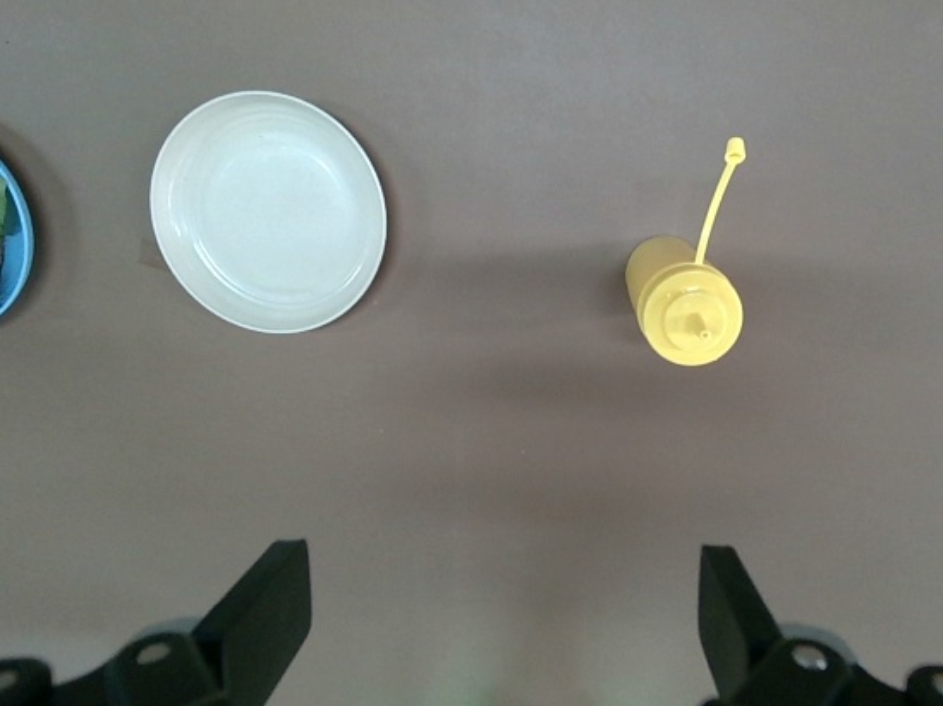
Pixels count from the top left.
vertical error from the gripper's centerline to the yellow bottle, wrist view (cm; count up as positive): +4.1
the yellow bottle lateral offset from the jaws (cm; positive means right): +9.2
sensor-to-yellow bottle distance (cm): 40.0
